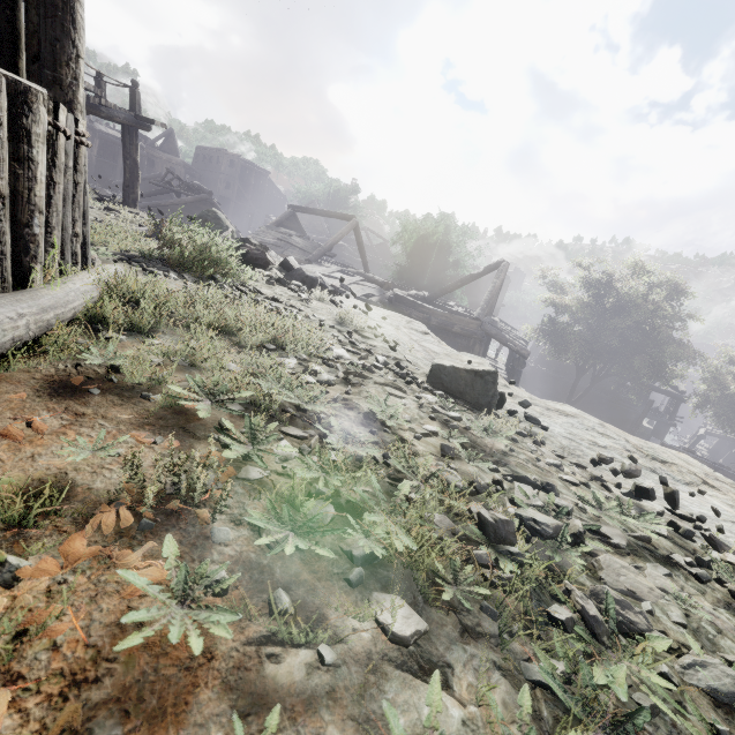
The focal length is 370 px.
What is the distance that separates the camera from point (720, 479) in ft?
12.6

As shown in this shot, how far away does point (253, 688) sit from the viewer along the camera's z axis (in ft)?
2.49

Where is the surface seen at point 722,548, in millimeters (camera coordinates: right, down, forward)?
(2029, 1033, 2109)

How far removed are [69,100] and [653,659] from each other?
13.8ft

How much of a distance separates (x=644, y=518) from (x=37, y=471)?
8.84 feet

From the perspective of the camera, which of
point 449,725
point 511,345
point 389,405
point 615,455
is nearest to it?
point 449,725

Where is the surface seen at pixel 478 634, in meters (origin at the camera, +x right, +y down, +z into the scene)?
(0.31, 0.75, 1.04)

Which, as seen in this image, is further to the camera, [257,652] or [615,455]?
[615,455]

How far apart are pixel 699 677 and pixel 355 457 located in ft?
4.29

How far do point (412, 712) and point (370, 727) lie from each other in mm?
105

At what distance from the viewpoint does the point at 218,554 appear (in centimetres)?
102

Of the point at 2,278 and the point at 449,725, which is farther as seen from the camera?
the point at 2,278

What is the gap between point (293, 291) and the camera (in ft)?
18.8

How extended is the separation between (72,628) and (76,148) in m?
2.97

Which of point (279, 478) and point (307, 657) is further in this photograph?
point (279, 478)

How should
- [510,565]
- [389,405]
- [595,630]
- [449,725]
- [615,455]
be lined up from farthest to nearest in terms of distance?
1. [615,455]
2. [389,405]
3. [510,565]
4. [595,630]
5. [449,725]

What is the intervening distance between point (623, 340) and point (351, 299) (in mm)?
23251

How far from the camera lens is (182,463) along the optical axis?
44.7 inches

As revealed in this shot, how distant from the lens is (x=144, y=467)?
4.08ft

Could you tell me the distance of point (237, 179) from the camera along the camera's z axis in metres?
51.0

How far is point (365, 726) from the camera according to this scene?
29.8 inches

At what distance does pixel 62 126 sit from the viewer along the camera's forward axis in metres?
1.96

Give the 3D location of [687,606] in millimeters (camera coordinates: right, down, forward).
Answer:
(1231, 919, 1422)
